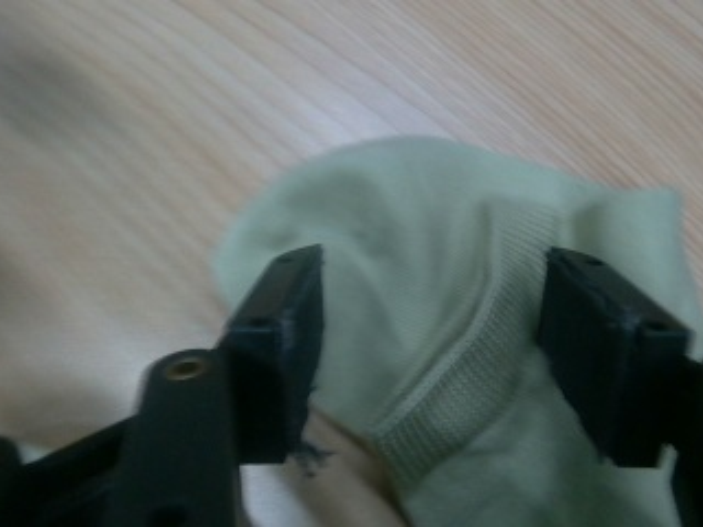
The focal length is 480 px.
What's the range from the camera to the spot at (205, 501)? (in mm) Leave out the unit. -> 47
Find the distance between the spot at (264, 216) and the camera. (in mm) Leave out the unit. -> 103
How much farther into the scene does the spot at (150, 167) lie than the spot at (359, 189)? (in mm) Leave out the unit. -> 29
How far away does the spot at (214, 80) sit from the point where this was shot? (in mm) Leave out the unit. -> 138
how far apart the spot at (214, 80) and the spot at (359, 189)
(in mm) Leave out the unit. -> 65
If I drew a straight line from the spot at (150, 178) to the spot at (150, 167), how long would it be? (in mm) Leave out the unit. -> 3
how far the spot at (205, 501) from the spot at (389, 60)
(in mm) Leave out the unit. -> 124
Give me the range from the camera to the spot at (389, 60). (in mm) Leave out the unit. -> 137
